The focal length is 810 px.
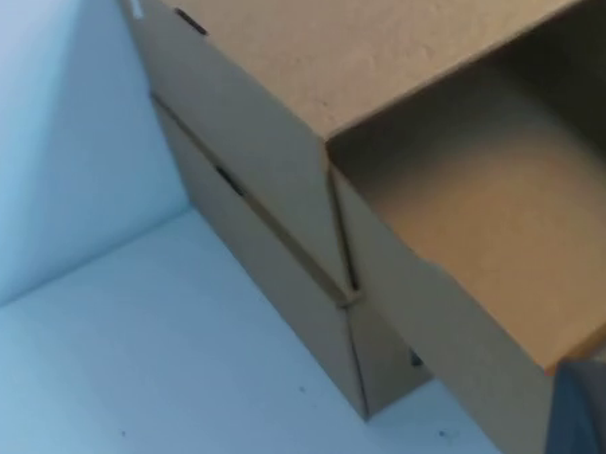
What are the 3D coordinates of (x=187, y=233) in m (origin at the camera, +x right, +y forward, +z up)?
(-0.118, 0.839, -0.006)

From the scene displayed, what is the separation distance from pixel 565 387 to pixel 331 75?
0.382 meters

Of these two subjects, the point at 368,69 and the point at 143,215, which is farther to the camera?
the point at 143,215

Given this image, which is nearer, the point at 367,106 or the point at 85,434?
the point at 367,106

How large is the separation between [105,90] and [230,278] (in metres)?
0.207

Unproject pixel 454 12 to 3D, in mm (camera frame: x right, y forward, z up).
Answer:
(91, 492, 128)

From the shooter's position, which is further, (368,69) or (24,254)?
(24,254)

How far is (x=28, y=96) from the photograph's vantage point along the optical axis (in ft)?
2.249

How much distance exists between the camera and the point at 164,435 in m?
0.673

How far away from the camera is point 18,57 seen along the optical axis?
0.661 metres

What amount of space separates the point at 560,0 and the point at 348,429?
1.150ft

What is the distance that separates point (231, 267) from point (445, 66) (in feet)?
1.259

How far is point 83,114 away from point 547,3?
41.4 cm

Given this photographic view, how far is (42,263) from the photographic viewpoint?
796 mm

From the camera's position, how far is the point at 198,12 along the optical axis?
55.3 cm

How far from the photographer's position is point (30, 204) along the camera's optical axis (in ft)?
2.475

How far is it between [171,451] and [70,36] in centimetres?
34.6

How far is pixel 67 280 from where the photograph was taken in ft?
2.721

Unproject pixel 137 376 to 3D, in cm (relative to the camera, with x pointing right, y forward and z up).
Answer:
(-14.6, 72.3, -13.3)

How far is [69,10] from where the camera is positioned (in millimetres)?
654

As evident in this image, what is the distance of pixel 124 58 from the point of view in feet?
2.310
